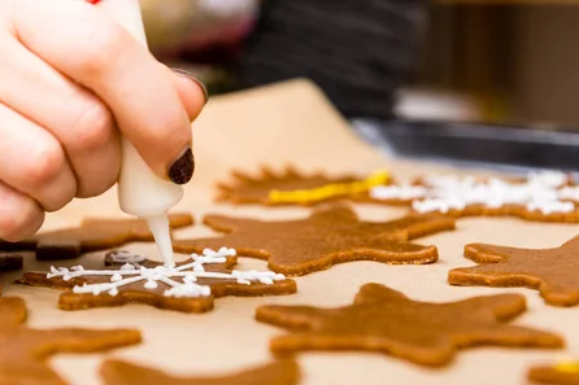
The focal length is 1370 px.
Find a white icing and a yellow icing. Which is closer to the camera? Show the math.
White icing: pixel (164, 274), depth ≈ 43.4 cm
Yellow icing: pixel (330, 189), depth ≈ 60.2 cm
Depths: 43.4 < 60.2
Answer: white icing
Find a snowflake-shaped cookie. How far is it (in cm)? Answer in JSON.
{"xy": [160, 281], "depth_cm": 43.0}
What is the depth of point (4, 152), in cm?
41.0
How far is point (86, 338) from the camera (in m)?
0.37
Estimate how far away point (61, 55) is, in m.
0.41
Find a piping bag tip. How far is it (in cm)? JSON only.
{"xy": [162, 237], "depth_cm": 43.8}
